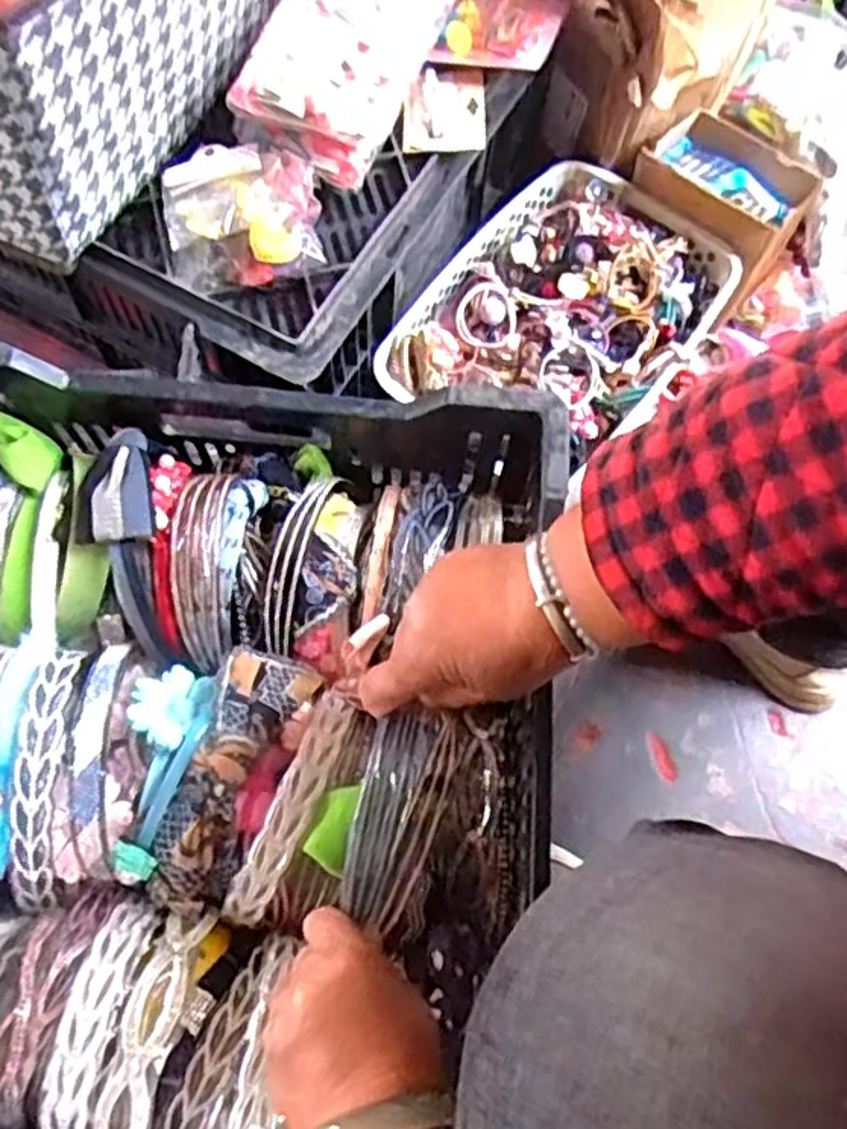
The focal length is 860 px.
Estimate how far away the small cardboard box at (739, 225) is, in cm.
76.8
